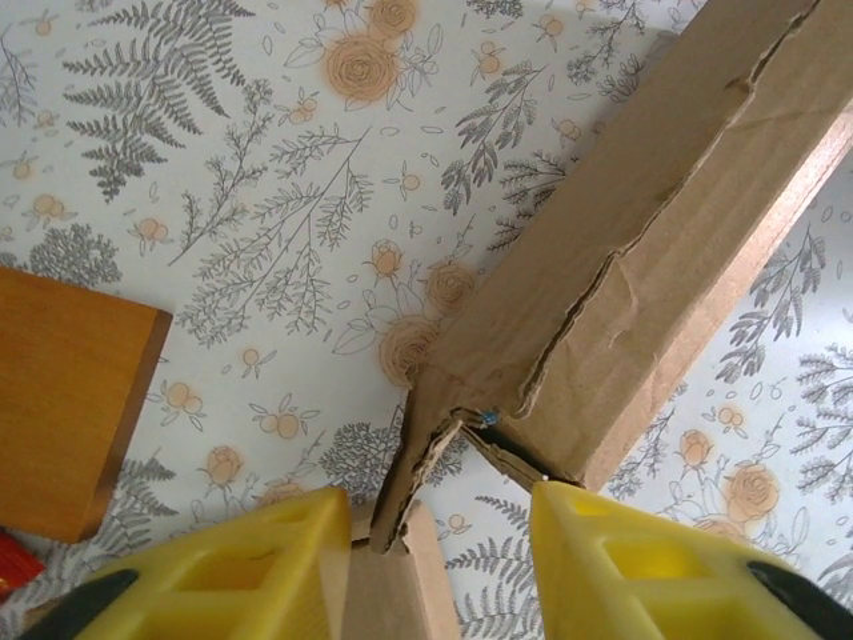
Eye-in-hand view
Prompt: If the robot kept only the left half of the image, would the wooden board @ x=81, y=350 still be visible?
Response: Yes.

Prompt: If this photo were rotated 180 degrees, which side would the wooden board @ x=81, y=350 be on, right or left?
Response: Right.

Prompt: If this photo were rotated 180 degrees, would the cardboard box @ x=593, y=316 end up left of centre?
Response: Yes.

